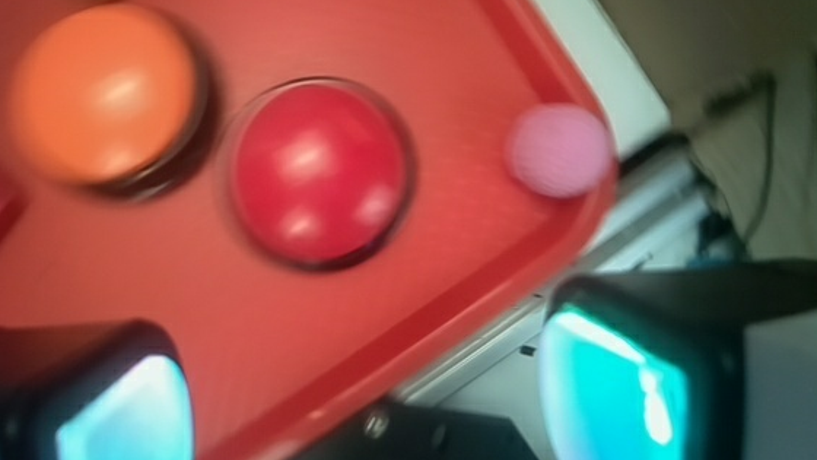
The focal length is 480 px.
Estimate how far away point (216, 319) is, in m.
0.228
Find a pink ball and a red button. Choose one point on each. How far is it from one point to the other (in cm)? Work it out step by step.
Pink ball: at (560, 152), depth ≈ 20.3 cm
Red button: at (321, 156), depth ≈ 19.9 cm
Gap across the image ≈ 10.1 cm
Depth gap = 20.3 - 19.9 = 0.4 cm
Straight-line distance = √(gap across the image² + depth gap²) = √(10.1² + 0.4²) = 10.1 cm
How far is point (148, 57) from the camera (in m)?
0.204
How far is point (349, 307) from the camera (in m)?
0.233
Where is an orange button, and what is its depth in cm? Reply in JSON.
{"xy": [104, 97], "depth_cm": 20.1}
